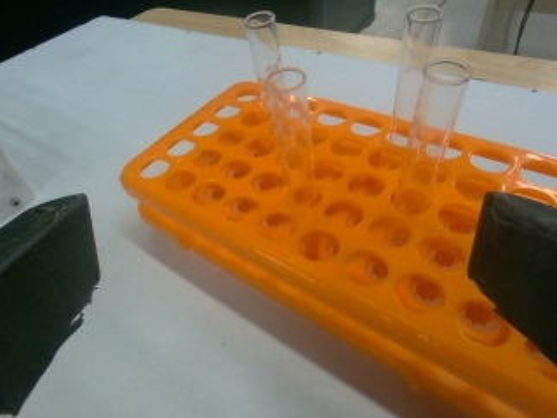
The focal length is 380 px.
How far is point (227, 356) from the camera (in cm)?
18.8
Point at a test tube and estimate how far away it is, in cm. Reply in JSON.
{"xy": [446, 74], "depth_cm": 12.8}
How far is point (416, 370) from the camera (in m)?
0.150
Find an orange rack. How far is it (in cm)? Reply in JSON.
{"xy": [362, 263], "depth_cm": 16.0}
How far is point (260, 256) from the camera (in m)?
0.172
